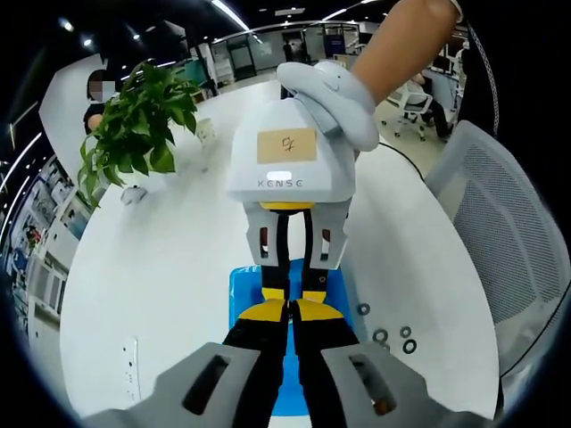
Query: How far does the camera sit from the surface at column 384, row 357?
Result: 4.4 cm
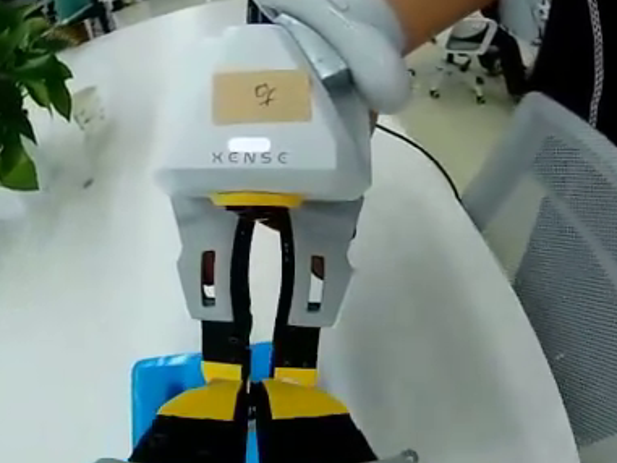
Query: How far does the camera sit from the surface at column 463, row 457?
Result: 21.0 cm
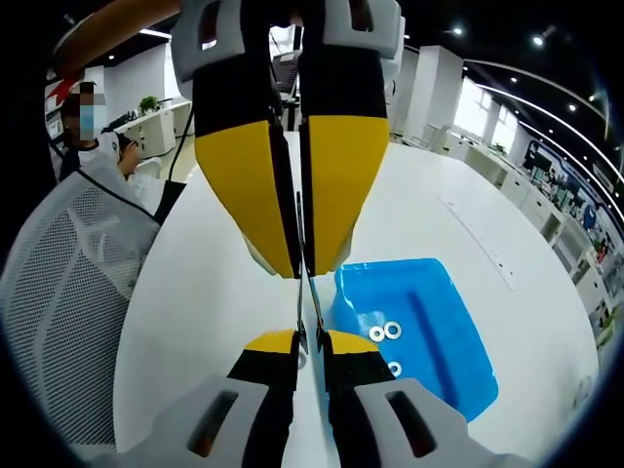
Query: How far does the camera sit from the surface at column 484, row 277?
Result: 25.3 cm
